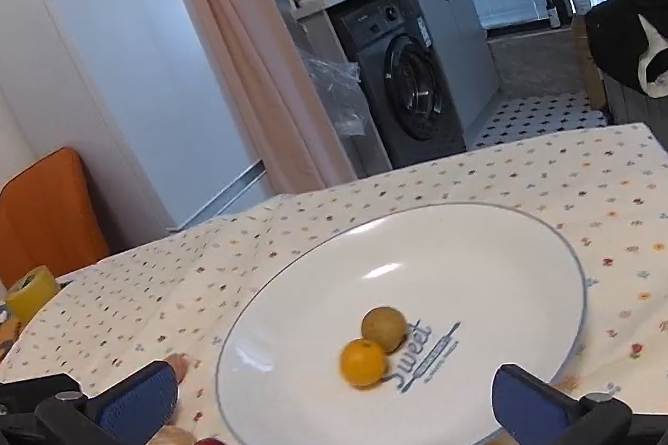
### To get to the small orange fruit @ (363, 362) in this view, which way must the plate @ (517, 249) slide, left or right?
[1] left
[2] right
[1]

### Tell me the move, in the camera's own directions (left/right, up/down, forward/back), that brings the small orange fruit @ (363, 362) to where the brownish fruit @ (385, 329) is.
Right 13 millimetres / up 16 millimetres / forward 13 millimetres.

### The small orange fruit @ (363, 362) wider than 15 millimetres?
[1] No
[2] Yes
[2]

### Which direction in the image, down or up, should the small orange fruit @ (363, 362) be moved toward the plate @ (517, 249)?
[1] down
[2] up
[2]

